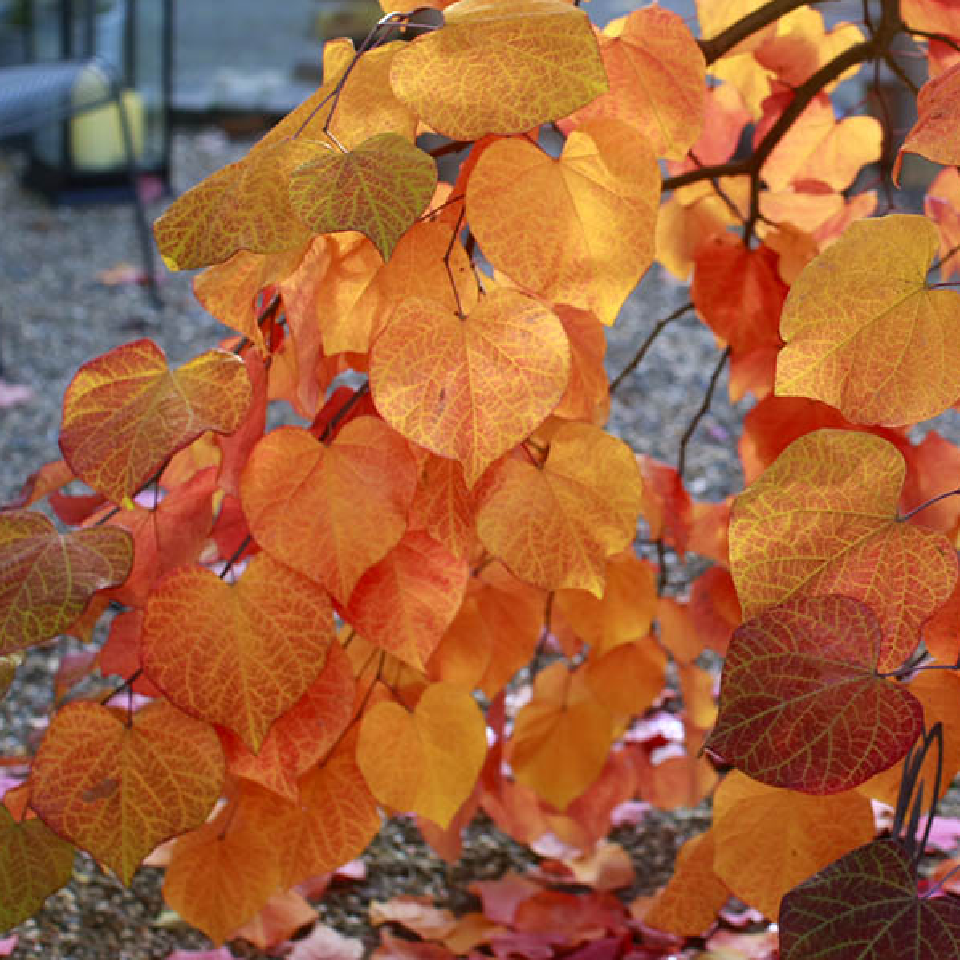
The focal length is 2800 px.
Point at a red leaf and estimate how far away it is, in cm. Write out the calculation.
Position in the image: (813, 699)
Endpoints: (747, 622), (874, 774)
Size in pixels = √((874 - 747)² + (774 - 622)²) = 198 px
Actual size ≈ 8.2 cm
Depth = focal length · actual size / size in pixels = 2800 · 8.2 / 198 = 116.0 cm
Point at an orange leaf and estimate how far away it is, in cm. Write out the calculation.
Position in the image: (838, 536)
Endpoints: (755, 482), (941, 604)
Size in pixels = √((941 - 755)² + (604 - 482)²) = 222 px
Actual size ≈ 9.5 cm
Depth = focal length · actual size / size in pixels = 2800 · 9.5 / 222 = 119.8 cm
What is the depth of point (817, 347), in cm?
120.2
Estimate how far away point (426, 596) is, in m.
1.297
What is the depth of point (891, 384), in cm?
119.7
